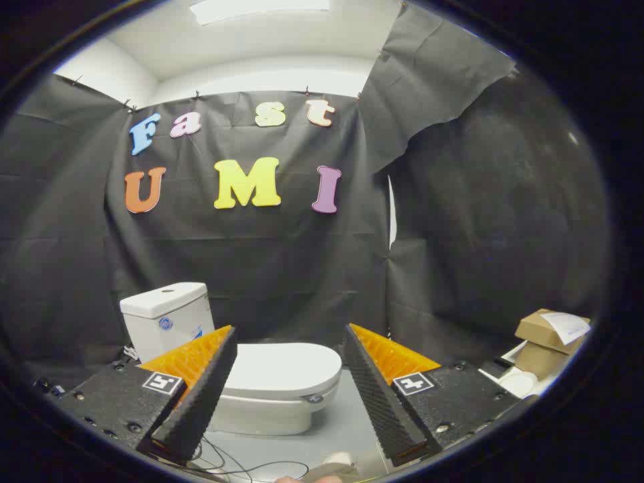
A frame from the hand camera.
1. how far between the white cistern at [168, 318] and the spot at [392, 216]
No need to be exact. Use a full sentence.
In the real scene, the white cistern at [168, 318] and the spot at [392, 216] are separated by 45 inches, point to point.
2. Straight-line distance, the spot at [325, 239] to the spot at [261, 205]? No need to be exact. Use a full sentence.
The 3D distance between the spot at [325, 239] and the spot at [261, 205] comes to 17 inches.
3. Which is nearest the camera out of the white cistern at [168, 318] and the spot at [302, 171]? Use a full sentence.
The nearer to the camera, of the white cistern at [168, 318] and the spot at [302, 171], is the white cistern at [168, 318].
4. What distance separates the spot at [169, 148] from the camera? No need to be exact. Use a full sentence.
In camera coordinates, the spot at [169, 148] has a depth of 40 inches.
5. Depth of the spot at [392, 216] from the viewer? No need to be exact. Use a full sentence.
The estimated depth of the spot at [392, 216] from the camera is 45 inches.
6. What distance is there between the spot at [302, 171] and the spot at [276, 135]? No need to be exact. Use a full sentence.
From the spot at [302, 171] to the spot at [276, 135] it is 13 inches.
